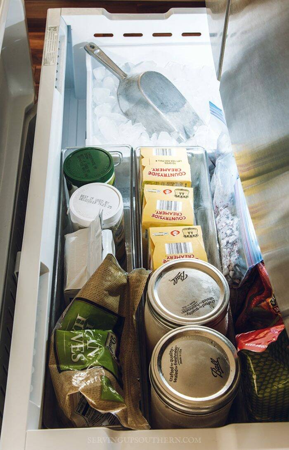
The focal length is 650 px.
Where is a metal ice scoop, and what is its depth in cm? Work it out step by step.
Pixel: (150, 99)
Edges: (84, 47), (194, 133)
Size in the image = √((194 − 84)² + (133 − 47)²) = 140 px
Real size ≈ 21.8 cm
Distance from the camera = focal length × real size ÷ size in the image = 650 × 21.8 ÷ 140 = 101.2 cm
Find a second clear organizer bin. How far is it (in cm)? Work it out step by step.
Pixel: (198, 203)
Edges: (179, 148), (217, 268)
Size in the image = √((217 − 179)² + (268 − 148)²) = 126 px
Real size ≈ 16.8 cm
Distance from the camera = focal length × real size ÷ size in the image = 650 × 16.8 ÷ 126 = 86.7 cm
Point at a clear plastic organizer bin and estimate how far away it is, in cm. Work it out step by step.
Pixel: (58, 266)
Edges: (60, 426), (110, 147)
Size in the image = √((110 − 60)² + (426 − 147)²) = 283 px
Real size ≈ 35.8 cm
Distance from the camera = focal length × real size ÷ size in the image = 650 × 35.8 ÷ 283 = 82.2 cm
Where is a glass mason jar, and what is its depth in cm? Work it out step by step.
Pixel: (193, 378)
Edges: (180, 427), (206, 327)
Size in the image = √((206 − 180)² + (427 − 327)²) = 103 px
Real size ≈ 9.9 cm
Distance from the camera = focal length × real size ÷ size in the image = 650 × 9.9 ÷ 103 = 62.5 cm
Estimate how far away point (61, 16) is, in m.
0.973
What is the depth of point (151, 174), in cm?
83.4
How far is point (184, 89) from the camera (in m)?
1.035
